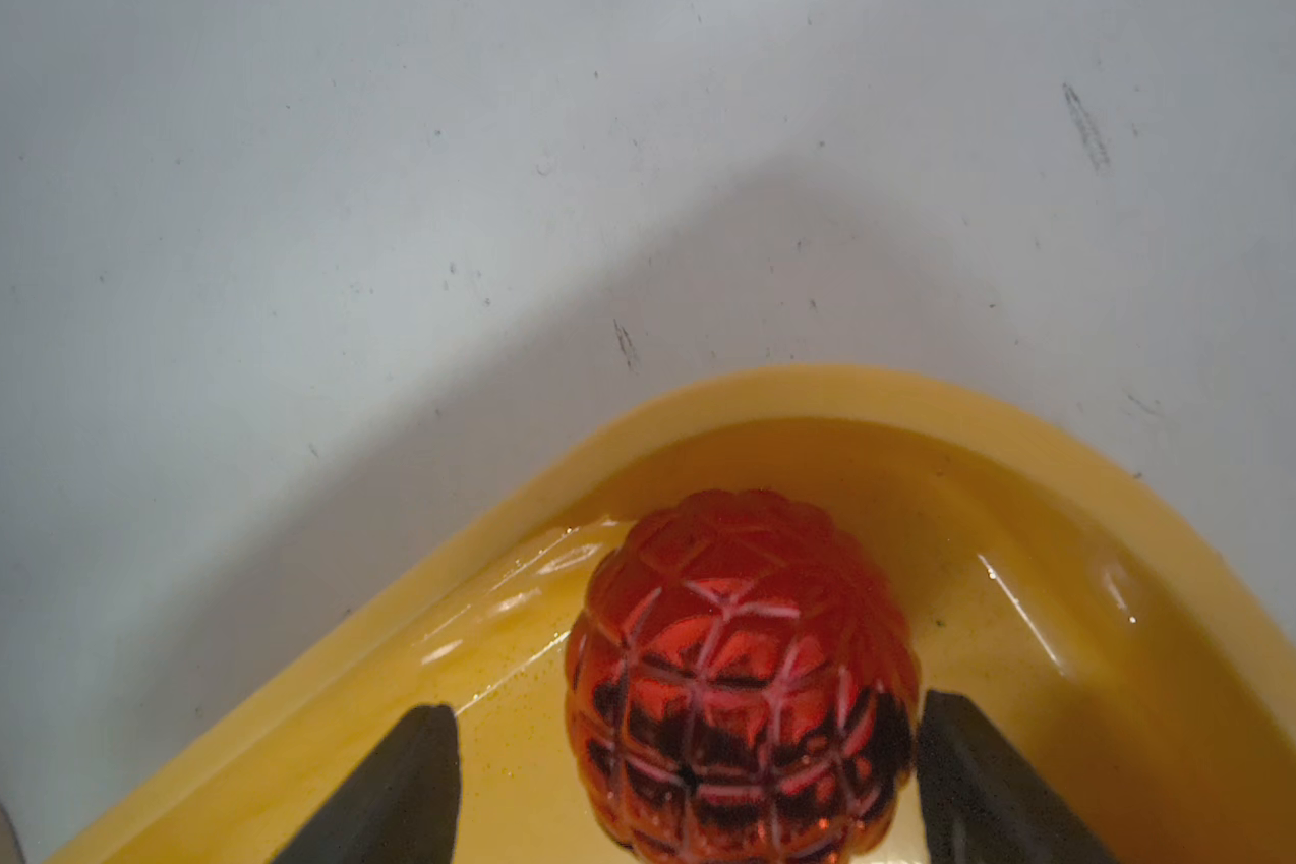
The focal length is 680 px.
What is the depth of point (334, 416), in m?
0.169
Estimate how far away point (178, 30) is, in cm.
19.1
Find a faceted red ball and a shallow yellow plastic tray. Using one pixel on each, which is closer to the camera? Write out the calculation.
Faceted red ball: at (741, 659), depth ≈ 8.9 cm
Shallow yellow plastic tray: at (1073, 603), depth ≈ 12.4 cm
Comparison: 8.9 < 12.4
Closer to the camera: faceted red ball
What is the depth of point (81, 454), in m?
0.190
